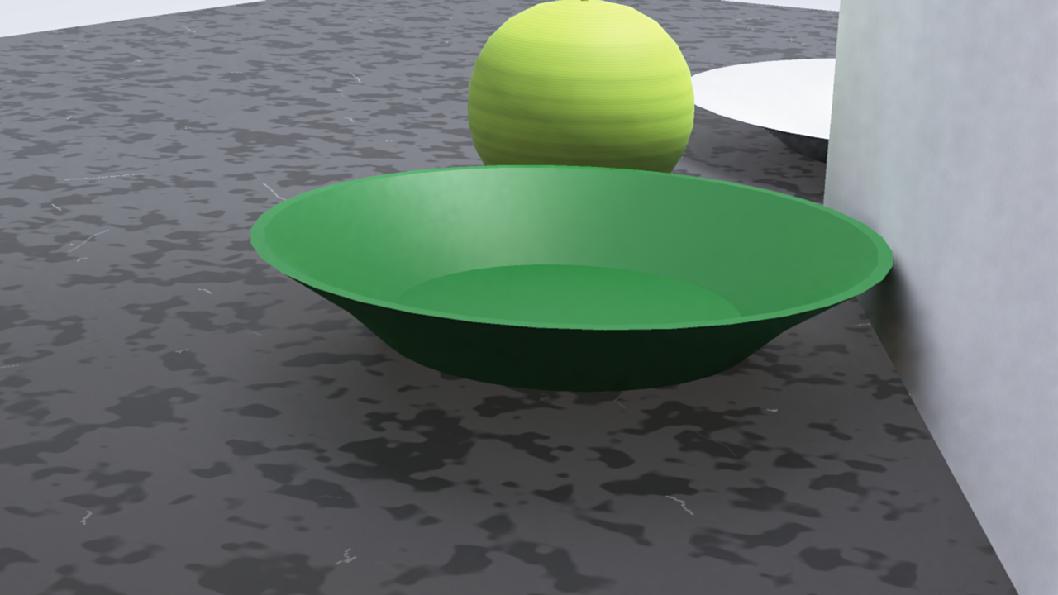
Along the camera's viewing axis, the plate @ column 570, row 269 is 16.4 in out.
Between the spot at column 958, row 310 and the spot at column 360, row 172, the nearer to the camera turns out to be the spot at column 958, row 310.
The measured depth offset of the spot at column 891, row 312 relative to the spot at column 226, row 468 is 2.8 in.
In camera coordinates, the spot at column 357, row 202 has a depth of 16.3 in.
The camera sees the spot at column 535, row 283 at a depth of 15.9 in.
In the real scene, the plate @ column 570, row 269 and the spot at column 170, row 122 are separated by 9.3 in, point to point.
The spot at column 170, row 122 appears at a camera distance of 23.6 in.
